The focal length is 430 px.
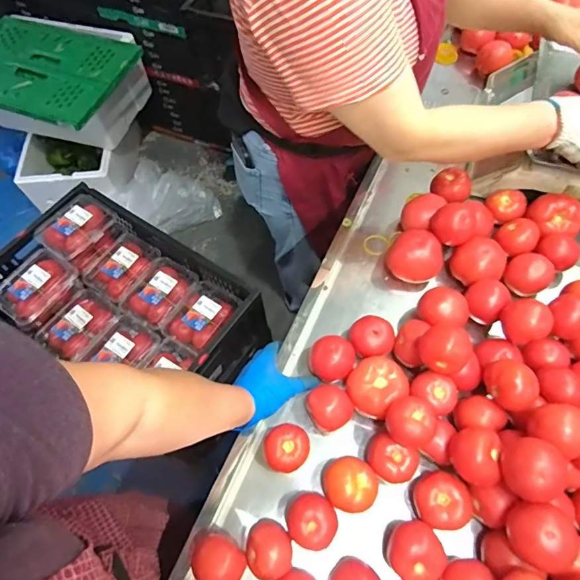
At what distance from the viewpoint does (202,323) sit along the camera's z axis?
0.996 m

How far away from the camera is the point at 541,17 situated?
690 millimetres

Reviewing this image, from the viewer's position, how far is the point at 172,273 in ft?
3.527

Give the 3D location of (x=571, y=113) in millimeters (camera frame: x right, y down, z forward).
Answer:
(384, -241, 584)

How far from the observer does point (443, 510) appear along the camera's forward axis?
51.1cm

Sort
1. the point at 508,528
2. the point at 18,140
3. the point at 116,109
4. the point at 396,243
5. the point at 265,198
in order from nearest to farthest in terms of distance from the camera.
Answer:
the point at 508,528 → the point at 396,243 → the point at 265,198 → the point at 116,109 → the point at 18,140

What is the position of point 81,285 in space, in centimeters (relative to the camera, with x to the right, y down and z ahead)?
(-52.3, -1.1, 107.0)

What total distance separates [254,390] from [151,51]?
58.43 inches

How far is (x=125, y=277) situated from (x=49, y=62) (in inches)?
36.16

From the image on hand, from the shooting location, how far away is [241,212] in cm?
173.6

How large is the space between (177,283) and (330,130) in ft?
1.846

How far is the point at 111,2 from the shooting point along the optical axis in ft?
4.712

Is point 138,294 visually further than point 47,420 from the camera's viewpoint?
Yes

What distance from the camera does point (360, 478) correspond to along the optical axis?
0.515 meters

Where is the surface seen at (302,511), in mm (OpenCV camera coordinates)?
(15, 264, 509)

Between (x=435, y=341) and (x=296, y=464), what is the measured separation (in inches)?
9.28

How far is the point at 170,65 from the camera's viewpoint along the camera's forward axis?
1595mm

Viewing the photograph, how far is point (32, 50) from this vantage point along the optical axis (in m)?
1.468

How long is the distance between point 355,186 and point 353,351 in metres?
0.340

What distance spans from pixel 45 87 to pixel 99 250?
671 millimetres

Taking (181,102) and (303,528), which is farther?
(181,102)

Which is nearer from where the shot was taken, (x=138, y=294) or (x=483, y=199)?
(x=483, y=199)

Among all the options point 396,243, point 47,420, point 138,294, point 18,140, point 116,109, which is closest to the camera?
point 47,420
